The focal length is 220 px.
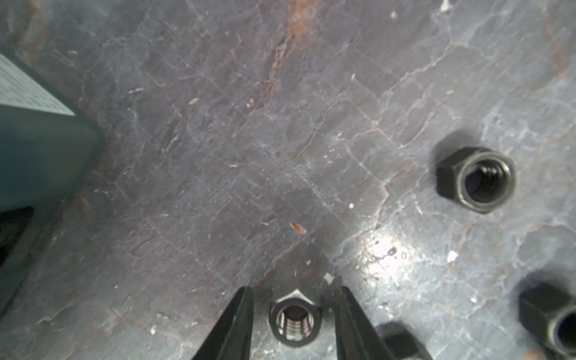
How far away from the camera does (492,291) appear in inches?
3.63

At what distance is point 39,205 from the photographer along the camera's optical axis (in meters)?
0.088

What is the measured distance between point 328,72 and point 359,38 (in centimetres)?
1.7

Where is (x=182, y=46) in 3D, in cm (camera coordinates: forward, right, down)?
(9.0, -4.4, -5.2)

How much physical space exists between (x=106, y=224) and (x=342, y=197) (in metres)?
0.108

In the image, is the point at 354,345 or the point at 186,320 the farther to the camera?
the point at 186,320

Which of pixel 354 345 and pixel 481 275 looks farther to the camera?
pixel 481 275

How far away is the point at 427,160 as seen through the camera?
8.8cm

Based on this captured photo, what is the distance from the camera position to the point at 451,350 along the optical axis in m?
0.097

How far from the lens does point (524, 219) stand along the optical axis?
88 mm

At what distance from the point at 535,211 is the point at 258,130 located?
118 mm

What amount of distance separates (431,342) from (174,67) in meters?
0.158

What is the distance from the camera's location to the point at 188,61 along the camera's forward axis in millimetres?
91

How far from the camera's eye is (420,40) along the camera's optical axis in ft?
0.272

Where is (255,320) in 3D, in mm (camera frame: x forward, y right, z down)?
(102, -15, 61)

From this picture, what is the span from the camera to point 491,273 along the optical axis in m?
0.091

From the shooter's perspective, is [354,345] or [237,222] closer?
[354,345]

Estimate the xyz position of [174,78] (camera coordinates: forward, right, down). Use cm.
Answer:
(9.2, -4.8, -4.0)

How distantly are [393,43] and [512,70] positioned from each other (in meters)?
0.047

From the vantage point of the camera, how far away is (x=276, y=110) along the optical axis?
90mm

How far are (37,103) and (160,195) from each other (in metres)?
0.047
